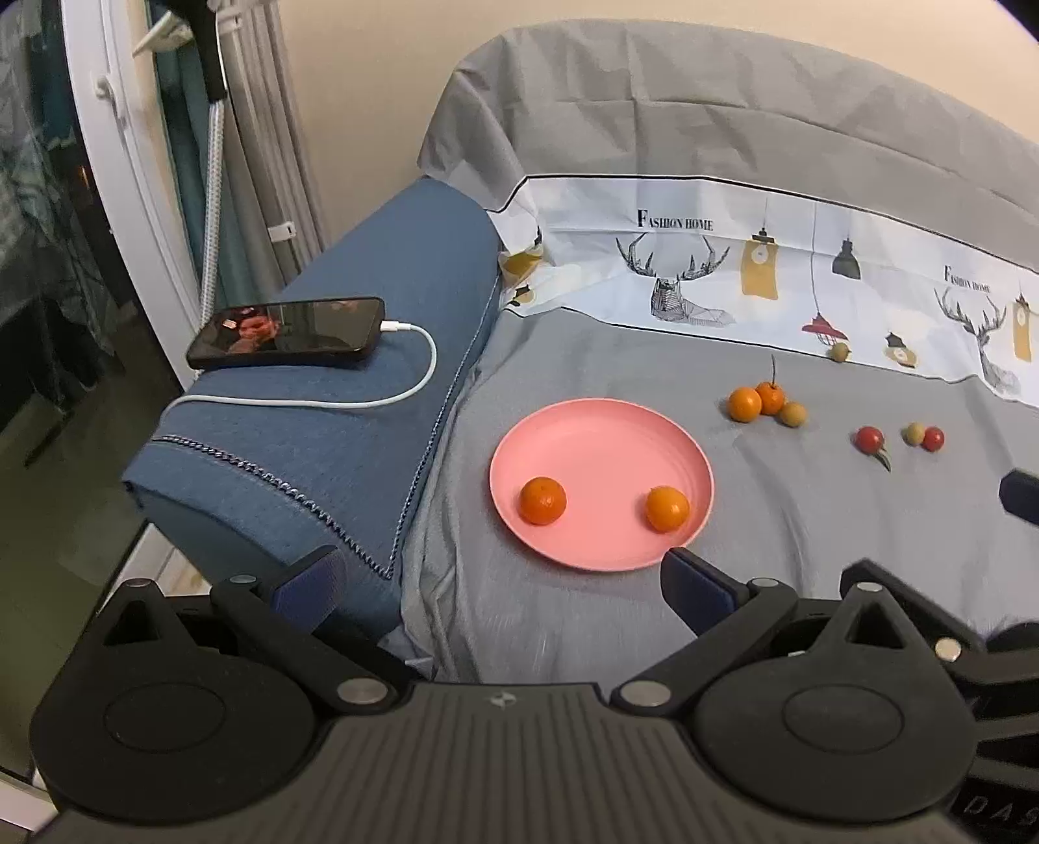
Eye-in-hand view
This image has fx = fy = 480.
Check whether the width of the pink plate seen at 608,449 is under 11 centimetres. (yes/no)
no
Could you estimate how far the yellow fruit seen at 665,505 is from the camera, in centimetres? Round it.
38 centimetres
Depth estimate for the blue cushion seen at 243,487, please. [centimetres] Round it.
26 centimetres
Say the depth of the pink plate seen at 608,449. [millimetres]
468 millimetres
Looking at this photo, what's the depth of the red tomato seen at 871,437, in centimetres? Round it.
43 centimetres
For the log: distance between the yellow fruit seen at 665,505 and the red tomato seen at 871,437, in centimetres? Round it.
29 centimetres
